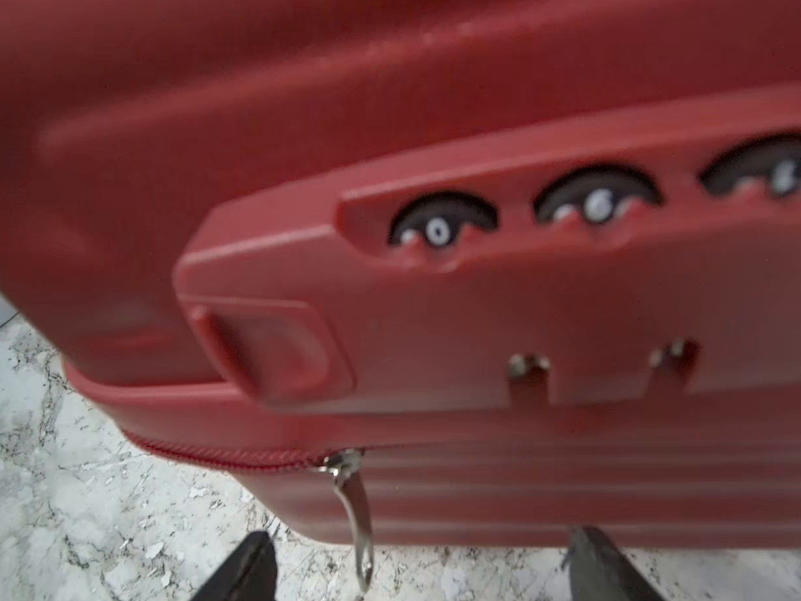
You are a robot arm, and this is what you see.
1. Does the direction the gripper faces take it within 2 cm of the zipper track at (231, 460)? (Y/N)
N
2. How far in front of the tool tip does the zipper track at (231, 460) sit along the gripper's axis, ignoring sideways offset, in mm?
Along where the gripper points, the separation between its tips and the zipper track at (231, 460) is 24 mm.
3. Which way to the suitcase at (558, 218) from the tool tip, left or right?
To grasp the suitcase at (558, 218), the jaws have to slide right.
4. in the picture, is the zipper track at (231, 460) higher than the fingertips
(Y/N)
Y.
